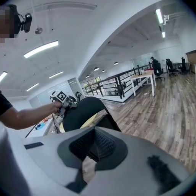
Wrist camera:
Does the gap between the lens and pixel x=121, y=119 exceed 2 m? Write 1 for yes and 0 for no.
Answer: 0
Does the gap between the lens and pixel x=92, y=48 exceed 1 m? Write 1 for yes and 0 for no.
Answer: 1
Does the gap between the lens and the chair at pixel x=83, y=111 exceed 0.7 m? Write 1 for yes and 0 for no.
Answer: 0
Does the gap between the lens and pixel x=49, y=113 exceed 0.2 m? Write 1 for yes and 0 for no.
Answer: 1
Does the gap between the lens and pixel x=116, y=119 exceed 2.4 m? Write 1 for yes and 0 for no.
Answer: 0
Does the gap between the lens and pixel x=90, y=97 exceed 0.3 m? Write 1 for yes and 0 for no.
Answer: 1
